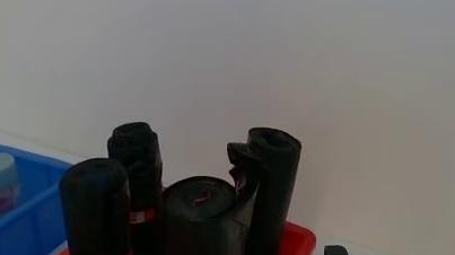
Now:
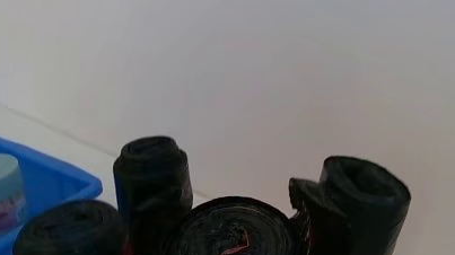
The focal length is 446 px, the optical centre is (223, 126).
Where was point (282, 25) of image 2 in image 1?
[218, 43]
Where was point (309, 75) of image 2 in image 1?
[240, 79]
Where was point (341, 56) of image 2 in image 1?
[261, 64]
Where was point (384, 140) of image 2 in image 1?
[295, 123]
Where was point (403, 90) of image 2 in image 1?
[305, 86]
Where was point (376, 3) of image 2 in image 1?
[282, 27]
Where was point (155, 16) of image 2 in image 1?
[118, 38]
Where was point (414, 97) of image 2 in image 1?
[312, 91]
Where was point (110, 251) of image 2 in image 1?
[119, 185]
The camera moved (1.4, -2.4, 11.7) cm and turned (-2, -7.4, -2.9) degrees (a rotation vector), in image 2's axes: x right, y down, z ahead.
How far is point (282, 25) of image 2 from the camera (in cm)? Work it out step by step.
In image 1: (218, 43)
Lens distortion: small
Without the rotation = (218, 43) rotated by (2, 7.4, 2.9) degrees = (281, 27)
Disparity in y = 27 - 25 = 2 px, too small to triangulate
Depth by eye ≈ 34.7 cm
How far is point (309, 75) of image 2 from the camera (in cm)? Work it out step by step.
In image 1: (240, 79)
Lens distortion: small
Without the rotation = (240, 79) rotated by (2, 7.4, 2.9) degrees = (301, 65)
Disparity in y = 65 - 75 = -10 px
Pixels from centre = 65 - 126 = -61 px
Depth = (focal length * move down - pixels from centre * move ahead) / disparity = (446 * (-2.4) - (-61) * 11.7) / (-10) = (-1070.4 - (-713.7)) / (-10) = -356.7 / (-10) = 35.7 cm
